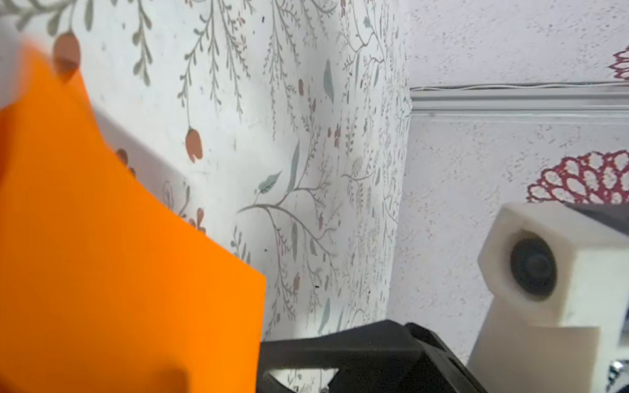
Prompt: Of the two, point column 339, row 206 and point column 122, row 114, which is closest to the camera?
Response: point column 122, row 114

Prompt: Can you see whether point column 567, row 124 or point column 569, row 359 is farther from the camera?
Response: point column 567, row 124

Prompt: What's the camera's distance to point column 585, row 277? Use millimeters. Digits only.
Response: 157

